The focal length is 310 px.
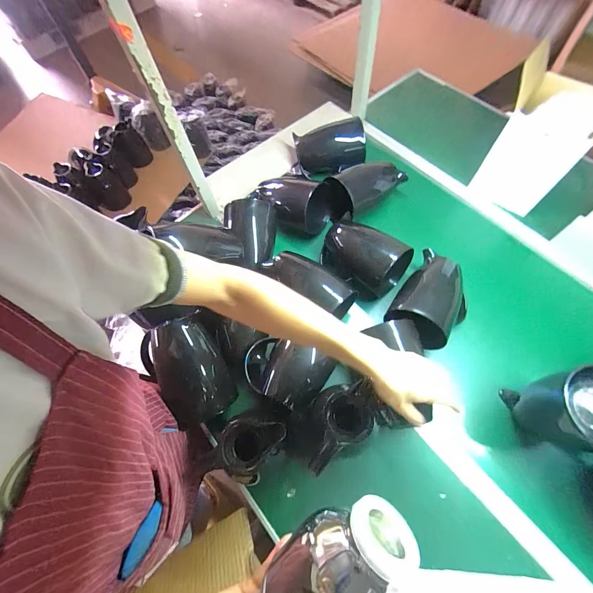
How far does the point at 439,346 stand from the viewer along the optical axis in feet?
2.056

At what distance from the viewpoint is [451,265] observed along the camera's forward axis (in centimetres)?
69.8

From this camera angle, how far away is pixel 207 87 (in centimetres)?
184.2

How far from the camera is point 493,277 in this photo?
783 mm

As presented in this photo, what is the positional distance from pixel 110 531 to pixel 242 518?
339mm

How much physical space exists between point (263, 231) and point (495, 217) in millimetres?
605

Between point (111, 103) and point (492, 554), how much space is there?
6.959ft

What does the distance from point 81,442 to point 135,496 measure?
0.162 metres

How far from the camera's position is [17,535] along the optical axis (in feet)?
0.621

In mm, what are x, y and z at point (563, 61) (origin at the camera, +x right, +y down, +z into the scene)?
(1084, -953, 1239)

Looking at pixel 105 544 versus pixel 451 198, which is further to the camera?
pixel 451 198

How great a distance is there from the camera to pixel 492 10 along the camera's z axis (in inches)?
74.37

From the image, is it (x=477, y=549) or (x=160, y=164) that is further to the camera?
(x=160, y=164)

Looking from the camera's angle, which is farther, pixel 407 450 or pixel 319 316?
pixel 407 450

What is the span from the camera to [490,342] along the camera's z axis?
0.816m

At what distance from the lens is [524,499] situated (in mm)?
575

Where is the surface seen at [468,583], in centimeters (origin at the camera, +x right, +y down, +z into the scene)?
(20.1, 33.6, 35.8)

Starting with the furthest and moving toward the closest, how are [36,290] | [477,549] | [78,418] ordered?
1. [477,549]
2. [78,418]
3. [36,290]

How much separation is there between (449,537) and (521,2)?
271.6 centimetres

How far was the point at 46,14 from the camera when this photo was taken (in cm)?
185.1

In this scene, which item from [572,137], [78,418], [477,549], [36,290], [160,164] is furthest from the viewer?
[160,164]

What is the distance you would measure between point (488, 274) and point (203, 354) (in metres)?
0.722

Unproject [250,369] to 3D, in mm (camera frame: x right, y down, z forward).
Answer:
(-92, 147, 616)
